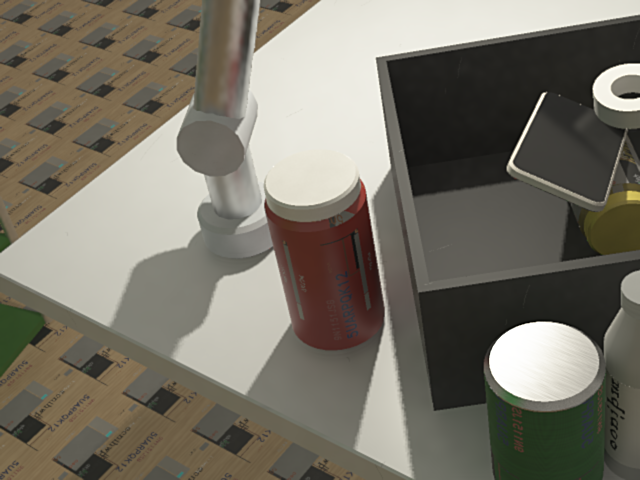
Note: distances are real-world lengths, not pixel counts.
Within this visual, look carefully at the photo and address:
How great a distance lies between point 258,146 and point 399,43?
21.8 cm

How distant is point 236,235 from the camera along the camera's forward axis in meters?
0.95

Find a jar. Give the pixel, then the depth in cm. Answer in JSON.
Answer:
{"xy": [325, 248], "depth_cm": 79.8}

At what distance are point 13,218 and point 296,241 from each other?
151.4cm

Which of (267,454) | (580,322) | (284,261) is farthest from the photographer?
(267,454)

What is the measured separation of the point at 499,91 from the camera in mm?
985

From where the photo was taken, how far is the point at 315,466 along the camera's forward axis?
5.309ft

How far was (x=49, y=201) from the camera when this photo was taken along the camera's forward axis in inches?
87.31

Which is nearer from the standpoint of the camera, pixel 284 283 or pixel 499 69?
pixel 284 283

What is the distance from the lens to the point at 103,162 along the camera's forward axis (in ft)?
7.52

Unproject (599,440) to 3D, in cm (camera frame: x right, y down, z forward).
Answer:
(17.7, 12.7, 70.4)

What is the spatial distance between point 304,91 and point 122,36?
162.7 centimetres

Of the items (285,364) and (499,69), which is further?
(499,69)

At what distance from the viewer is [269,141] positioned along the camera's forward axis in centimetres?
110.4

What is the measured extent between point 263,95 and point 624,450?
1.933 feet

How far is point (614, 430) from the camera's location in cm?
72.0

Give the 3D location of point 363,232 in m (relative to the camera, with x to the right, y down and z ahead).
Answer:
(0.032, -0.005, 0.812)

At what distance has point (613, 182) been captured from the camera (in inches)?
34.35
